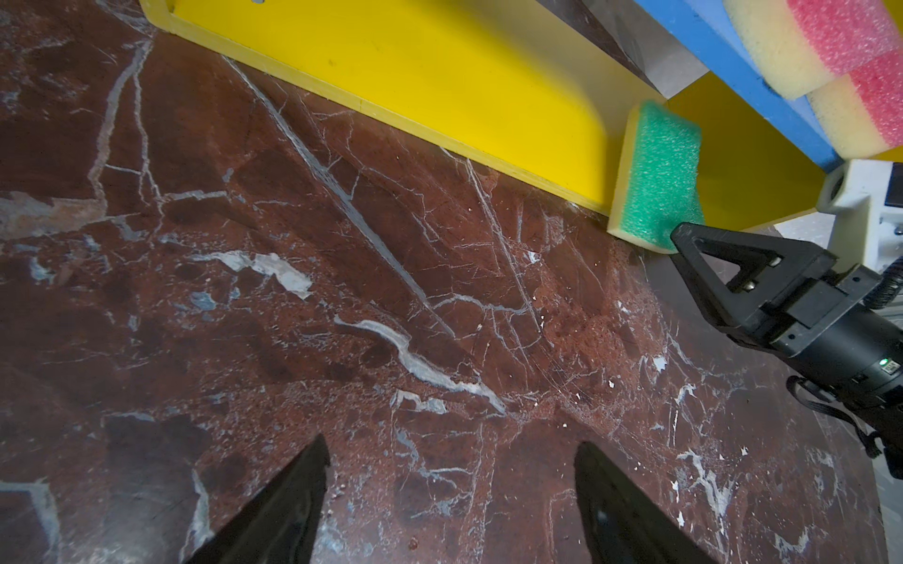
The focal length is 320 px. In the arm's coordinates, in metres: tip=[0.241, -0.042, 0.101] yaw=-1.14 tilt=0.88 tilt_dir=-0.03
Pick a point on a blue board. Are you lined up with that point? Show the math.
Blue board: at (694, 20)
Going straight down, the gripper lands at: (364, 427)
Error right in the image ≈ 0.107 m
Error up in the image ≈ 0.174 m
Image right, in the arm's axes = (cos(yaw), sin(yaw)) = (cos(-1.14), sin(-1.14)) = (0.418, -0.909)
Image up, in the arm's axes = (-sin(yaw), cos(yaw)) = (0.909, 0.418)
Move = error right × image right + error up × image up = 0.107 × (0.418, -0.909) + 0.174 × (0.909, 0.418) = (0.203, -0.025) m
Target = tip + move = (0.241, -0.042) + (0.203, -0.025) = (0.444, -0.067) m
Distance to move = √(0.203² + (-0.025)²) = 0.205 m
Lined up (within 0.02 m)? 0.205 ≥ 0.02, so no
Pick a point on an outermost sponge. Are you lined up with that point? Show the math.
Outermost sponge: at (656, 196)
Going straight down, the gripper lands at: (364, 427)
Error right in the image ≈ 0.243 m
Error up in the image ≈ 0.174 m
Image right, in the arm's axes = (cos(yaw), sin(yaw)) = (cos(-1.14), sin(-1.14)) = (0.418, -0.909)
Image up, in the arm's axes = (-sin(yaw), cos(yaw)) = (0.909, 0.418)
Move = error right × image right + error up × image up = 0.243 × (0.418, -0.909) + 0.174 × (0.909, 0.418) = (0.260, -0.148) m
Target = tip + move = (0.241, -0.042) + (0.260, -0.148) = (0.501, -0.190) m
Distance to move = √(0.260² + (-0.148)²) = 0.299 m
Lined up (within 0.02 m)? 0.299 ≥ 0.02, so no
